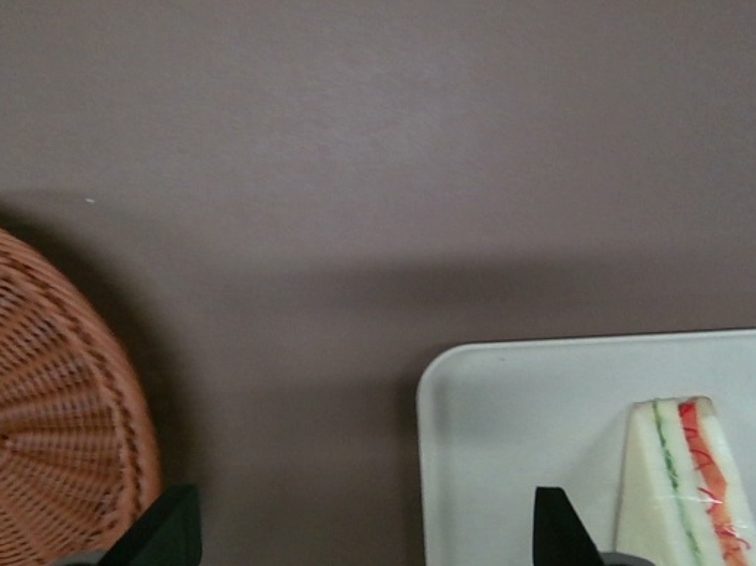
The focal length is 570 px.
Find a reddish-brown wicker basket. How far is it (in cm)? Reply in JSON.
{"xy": [16, 436], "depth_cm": 33.7}
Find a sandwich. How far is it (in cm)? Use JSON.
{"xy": [686, 497], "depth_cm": 31.3}
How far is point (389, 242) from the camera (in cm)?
33.1
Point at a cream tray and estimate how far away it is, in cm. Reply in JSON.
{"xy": [528, 436], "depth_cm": 35.4}
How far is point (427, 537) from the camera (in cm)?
36.3
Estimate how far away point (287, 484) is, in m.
0.362
